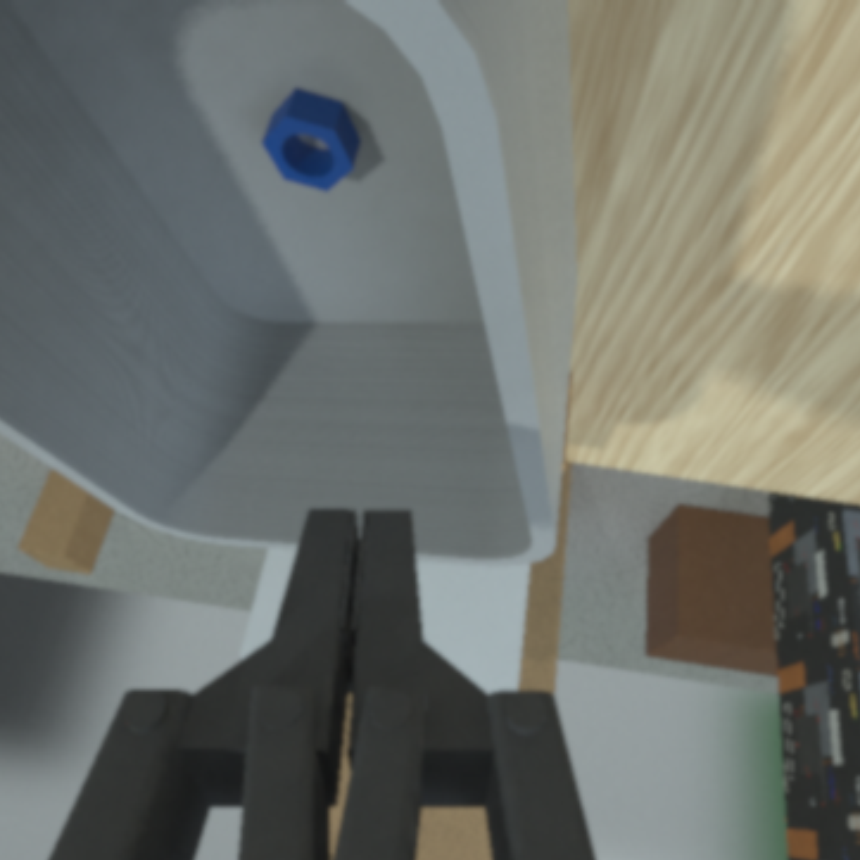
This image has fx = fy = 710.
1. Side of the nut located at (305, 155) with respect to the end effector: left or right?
Left
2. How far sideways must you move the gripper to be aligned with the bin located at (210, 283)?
Left: 64 mm
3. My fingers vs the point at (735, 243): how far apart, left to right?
Right: 92 mm
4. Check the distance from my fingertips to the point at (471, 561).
93 mm
